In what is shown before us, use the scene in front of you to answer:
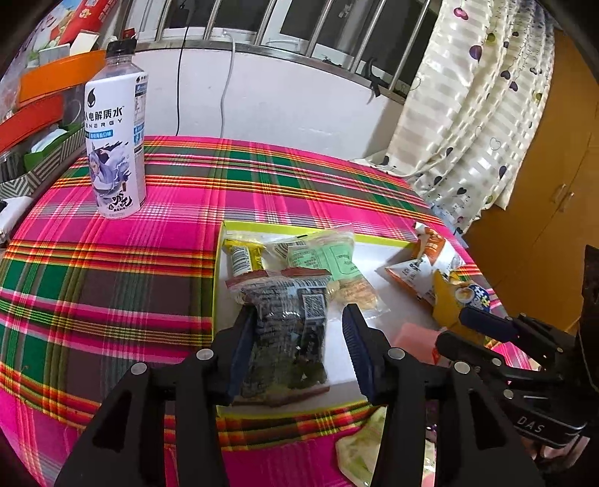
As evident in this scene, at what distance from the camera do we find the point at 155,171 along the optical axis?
271 millimetres

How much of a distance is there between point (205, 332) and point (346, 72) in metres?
0.698

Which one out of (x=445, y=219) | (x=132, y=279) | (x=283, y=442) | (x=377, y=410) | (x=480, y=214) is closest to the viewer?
(x=283, y=442)

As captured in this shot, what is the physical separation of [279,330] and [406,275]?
174 millimetres

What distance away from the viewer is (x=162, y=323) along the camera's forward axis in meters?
0.143

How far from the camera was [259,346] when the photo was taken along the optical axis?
0.108 metres

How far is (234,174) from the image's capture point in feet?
1.049

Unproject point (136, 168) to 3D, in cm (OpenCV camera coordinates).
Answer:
(-16.0, -8.2, 17.7)

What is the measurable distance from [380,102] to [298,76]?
269 mm

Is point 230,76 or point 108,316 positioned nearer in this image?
point 108,316

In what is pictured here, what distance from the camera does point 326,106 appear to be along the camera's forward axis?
1.855 feet

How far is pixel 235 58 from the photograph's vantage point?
1.371 ft

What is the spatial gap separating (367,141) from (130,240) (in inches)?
28.21

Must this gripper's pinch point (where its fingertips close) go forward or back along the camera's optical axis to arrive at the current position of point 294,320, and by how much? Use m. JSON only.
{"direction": "back", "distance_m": 0.019}

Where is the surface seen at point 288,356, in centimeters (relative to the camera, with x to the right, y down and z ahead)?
(-0.5, 5.7, 11.6)

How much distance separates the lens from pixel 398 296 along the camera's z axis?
0.232m

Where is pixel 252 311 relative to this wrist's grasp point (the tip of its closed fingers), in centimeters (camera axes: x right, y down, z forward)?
(-2.2, -0.5, -2.2)

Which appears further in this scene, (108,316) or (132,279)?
(132,279)

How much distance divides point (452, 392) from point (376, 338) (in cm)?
4.0

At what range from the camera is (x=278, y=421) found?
0.120 meters

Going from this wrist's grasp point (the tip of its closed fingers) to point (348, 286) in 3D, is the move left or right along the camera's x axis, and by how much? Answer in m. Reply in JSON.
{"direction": "right", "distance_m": 0.036}

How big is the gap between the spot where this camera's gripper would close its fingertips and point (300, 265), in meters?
0.037

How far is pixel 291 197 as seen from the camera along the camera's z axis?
1.034 feet

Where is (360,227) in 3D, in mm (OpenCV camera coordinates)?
(88, -34, 313)

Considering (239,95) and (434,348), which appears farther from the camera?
(239,95)

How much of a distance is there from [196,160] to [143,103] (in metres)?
0.179

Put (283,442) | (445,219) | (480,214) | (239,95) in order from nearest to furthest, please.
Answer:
1. (283,442)
2. (239,95)
3. (445,219)
4. (480,214)
